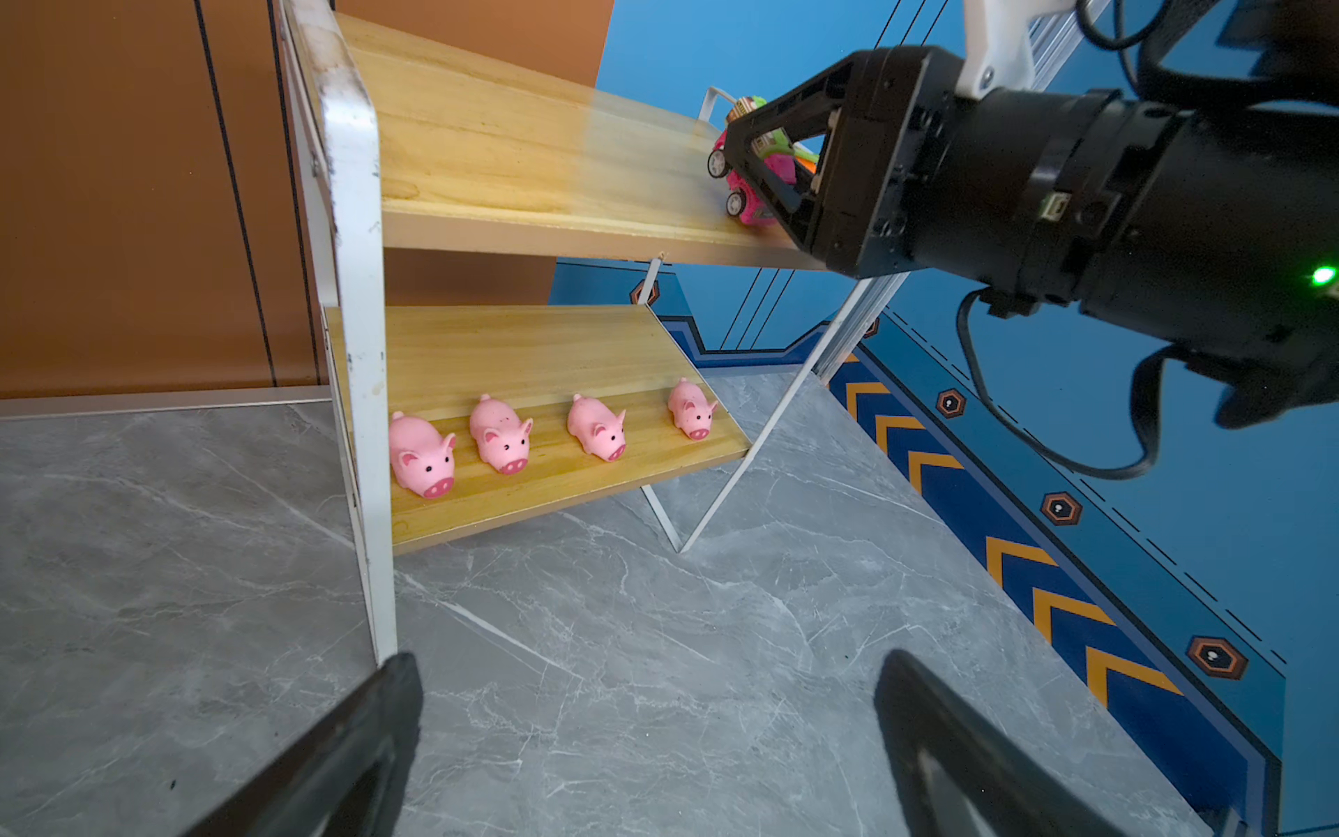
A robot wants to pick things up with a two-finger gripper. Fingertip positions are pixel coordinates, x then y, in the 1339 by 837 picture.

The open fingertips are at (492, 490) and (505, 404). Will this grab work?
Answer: Yes

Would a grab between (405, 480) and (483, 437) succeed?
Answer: No

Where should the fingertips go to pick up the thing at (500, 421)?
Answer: [[464, 408], [533, 480]]

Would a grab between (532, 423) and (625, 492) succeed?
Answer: No

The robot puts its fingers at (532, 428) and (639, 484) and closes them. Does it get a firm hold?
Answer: No

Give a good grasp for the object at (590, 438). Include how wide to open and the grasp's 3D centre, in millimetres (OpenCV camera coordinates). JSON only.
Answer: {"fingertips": [[547, 408], [641, 467]], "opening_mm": 79, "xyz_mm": [-43, 19, 339]}

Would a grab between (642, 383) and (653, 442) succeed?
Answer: No

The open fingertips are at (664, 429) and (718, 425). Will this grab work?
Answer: No

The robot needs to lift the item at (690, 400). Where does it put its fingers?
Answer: [[651, 420], [717, 412]]

